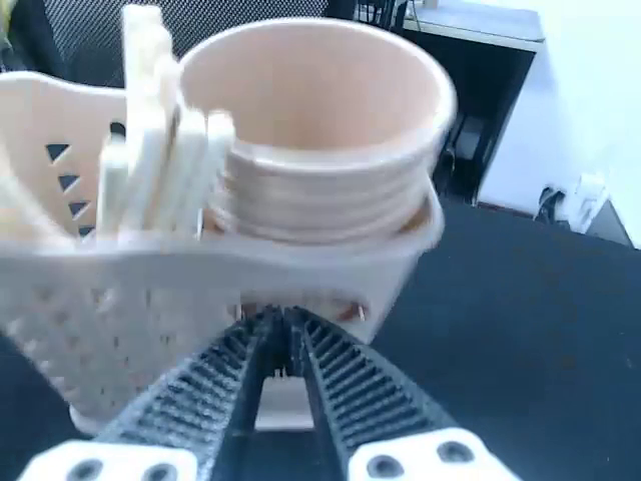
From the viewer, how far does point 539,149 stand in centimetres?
181.4

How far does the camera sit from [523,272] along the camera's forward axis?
1.134 feet

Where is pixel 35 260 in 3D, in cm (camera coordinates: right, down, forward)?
(-8.1, 0.8, 13.2)

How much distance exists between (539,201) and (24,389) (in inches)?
77.12

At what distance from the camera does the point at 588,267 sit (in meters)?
0.36

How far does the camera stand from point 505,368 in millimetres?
275

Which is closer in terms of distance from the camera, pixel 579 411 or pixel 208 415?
pixel 208 415

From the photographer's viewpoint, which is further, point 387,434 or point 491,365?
point 491,365

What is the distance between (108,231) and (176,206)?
2.1 cm

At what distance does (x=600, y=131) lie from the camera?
157.5cm

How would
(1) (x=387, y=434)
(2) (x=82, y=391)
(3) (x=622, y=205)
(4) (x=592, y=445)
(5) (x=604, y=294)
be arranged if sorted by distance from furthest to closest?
(3) (x=622, y=205) → (5) (x=604, y=294) → (4) (x=592, y=445) → (2) (x=82, y=391) → (1) (x=387, y=434)

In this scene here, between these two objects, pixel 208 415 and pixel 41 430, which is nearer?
pixel 208 415

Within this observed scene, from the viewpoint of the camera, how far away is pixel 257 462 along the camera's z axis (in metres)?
0.22

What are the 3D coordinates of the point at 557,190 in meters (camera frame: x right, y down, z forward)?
(0.933, -0.165, 1.757)

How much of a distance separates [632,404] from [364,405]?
0.832ft

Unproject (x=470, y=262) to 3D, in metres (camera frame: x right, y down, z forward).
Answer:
(0.119, 0.021, 0.348)

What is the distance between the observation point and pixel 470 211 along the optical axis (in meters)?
0.40

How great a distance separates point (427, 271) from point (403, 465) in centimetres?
27.1

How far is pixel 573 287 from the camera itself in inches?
13.30

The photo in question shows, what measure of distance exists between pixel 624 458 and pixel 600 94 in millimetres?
1652

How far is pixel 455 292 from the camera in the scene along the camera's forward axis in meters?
0.32

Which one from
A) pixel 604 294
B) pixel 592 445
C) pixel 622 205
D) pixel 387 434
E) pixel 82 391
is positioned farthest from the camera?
pixel 622 205

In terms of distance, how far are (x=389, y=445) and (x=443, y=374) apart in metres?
0.20
